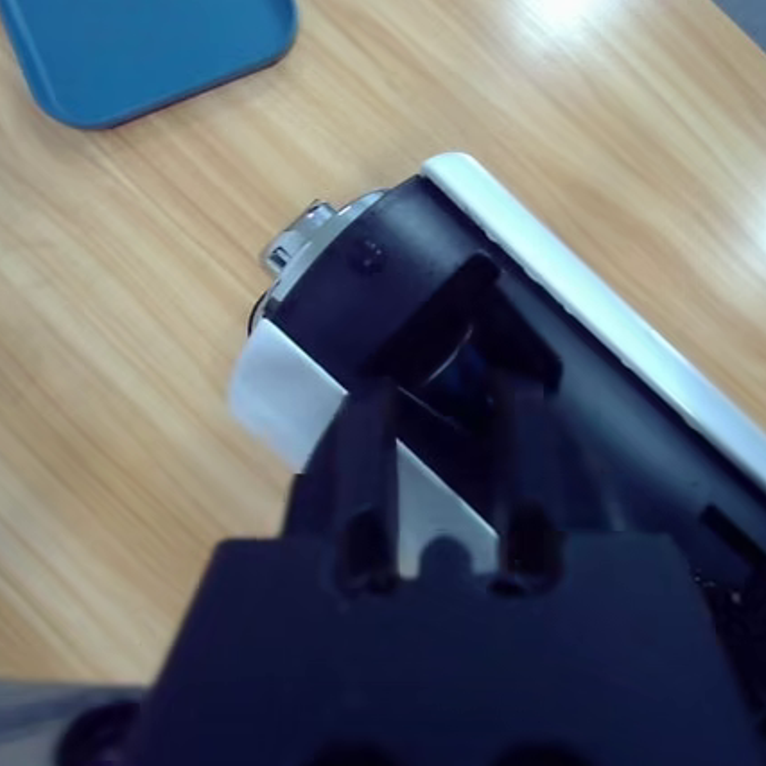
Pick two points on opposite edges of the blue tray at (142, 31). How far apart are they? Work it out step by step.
True span: about 17.2 cm
Edge pixels: (11, 43), (293, 43)
Span in the image = 293 - 11 = 282 px
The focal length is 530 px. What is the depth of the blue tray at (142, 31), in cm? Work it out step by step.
Depth = focal length * true span / span in the image = 530 * 17.2 / 282 = 32.3 cm
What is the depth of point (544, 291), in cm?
12.3
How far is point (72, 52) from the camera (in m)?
0.33
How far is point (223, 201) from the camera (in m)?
0.33
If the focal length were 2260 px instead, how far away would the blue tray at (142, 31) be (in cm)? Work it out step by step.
Depth = focal length * true span / span in the image = 2260 * 17.2 / 282 = 137.8 cm
